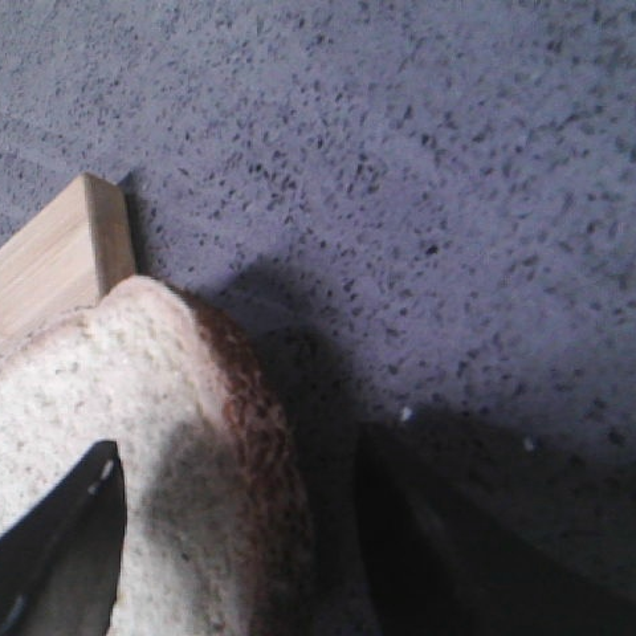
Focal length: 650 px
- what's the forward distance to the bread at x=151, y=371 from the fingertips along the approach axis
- 2.5 centimeters.
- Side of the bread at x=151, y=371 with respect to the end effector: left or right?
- Left.
